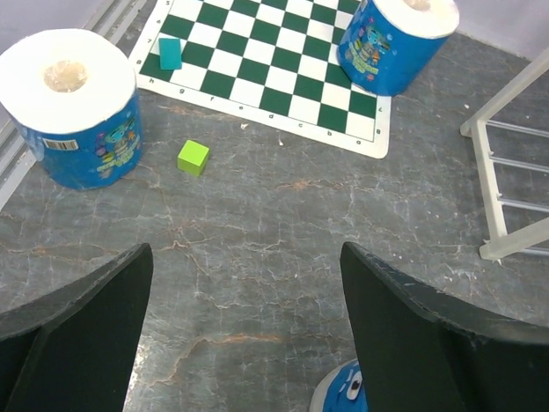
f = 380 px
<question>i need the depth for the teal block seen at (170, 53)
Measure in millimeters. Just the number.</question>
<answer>447</answer>
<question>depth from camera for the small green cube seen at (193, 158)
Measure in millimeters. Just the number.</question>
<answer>387</answer>
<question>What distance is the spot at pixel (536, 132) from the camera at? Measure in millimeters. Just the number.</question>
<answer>548</answer>
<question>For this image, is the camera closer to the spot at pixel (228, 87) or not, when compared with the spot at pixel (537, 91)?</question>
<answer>Yes.</answer>
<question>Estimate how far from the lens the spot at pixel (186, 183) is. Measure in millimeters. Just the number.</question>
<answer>400</answer>
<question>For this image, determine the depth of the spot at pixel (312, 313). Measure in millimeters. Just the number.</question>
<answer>374</answer>
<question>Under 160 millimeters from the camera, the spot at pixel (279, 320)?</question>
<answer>No.</answer>
